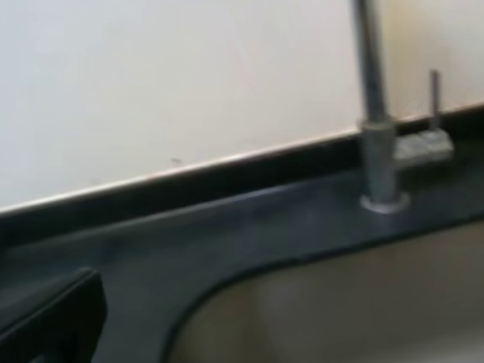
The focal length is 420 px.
**Question:** Report the depth value at the tall faucet near 369,75. In centimeters, please. Round it.
**Answer:** ~39 cm.

**Question:** Check: the tall faucet near 369,75 lies to the left of the end effector? True or false?
**Answer:** False.

